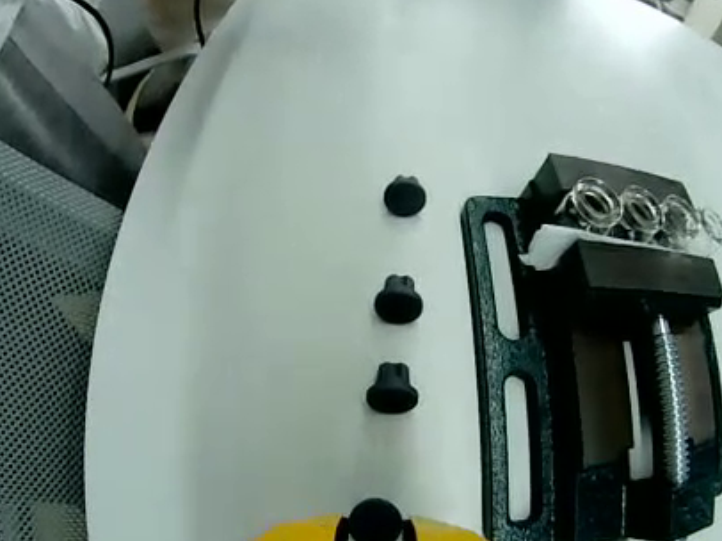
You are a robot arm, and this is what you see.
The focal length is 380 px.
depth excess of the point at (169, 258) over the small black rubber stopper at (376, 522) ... 6.7 cm
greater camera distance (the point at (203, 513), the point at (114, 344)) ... the point at (114, 344)
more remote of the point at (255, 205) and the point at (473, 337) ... the point at (255, 205)
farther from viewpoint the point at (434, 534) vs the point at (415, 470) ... the point at (415, 470)
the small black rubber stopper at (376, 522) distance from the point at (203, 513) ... 7.2 cm
